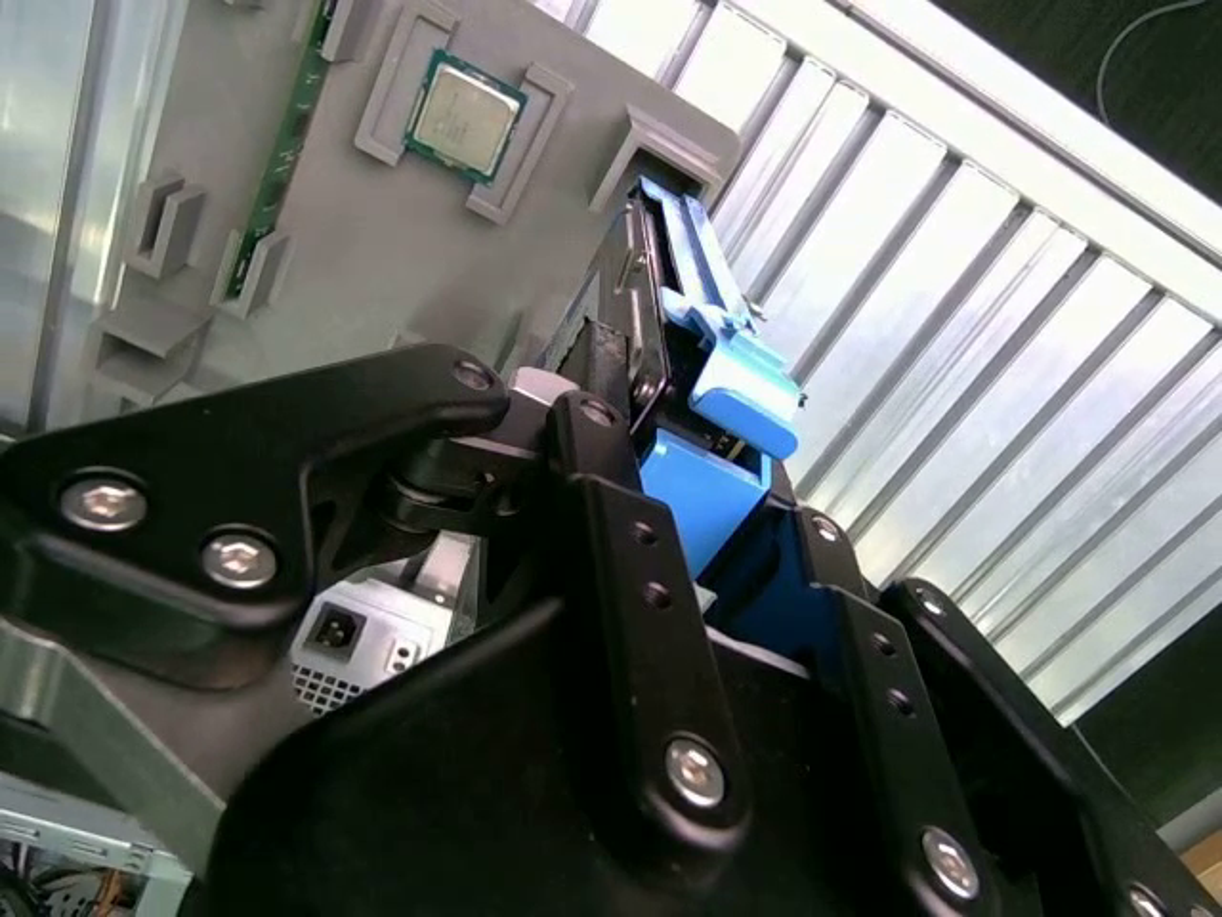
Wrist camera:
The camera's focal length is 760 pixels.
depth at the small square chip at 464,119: 283 millimetres
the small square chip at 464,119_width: 37 millimetres
